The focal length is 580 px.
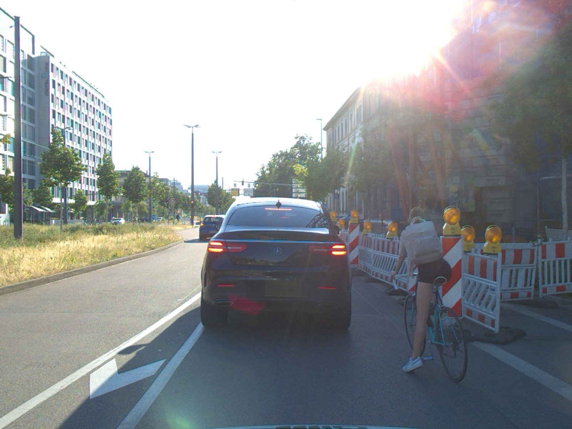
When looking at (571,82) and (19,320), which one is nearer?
(19,320)

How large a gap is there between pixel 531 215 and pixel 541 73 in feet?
34.9

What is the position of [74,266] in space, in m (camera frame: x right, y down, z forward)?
(-5.38, 1.25, 14.76)

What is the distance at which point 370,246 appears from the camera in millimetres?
15098

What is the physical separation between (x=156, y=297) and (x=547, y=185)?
39.4ft

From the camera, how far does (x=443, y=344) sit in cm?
580

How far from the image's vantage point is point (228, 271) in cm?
704

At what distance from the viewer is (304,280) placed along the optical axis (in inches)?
278

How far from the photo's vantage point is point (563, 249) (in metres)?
10.4

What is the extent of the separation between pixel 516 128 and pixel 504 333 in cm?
637

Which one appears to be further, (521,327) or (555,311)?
(555,311)

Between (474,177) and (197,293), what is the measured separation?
332 inches

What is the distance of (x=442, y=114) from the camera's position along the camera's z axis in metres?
15.5

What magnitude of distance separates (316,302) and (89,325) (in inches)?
126

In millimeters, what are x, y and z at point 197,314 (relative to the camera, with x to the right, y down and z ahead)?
(-1342, 1442, 8779)

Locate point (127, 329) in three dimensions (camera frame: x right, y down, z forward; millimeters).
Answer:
(-2116, 1454, 7714)

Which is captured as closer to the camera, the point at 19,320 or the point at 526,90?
the point at 19,320

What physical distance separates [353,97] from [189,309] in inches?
1855

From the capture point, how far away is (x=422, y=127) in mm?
16030

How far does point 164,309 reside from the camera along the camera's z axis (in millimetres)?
9132

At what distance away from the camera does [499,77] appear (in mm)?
12431

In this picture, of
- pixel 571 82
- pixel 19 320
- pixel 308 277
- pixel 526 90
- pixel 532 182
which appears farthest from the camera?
pixel 532 182

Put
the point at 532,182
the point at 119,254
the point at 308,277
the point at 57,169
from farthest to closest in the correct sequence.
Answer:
the point at 57,169 > the point at 119,254 > the point at 532,182 > the point at 308,277
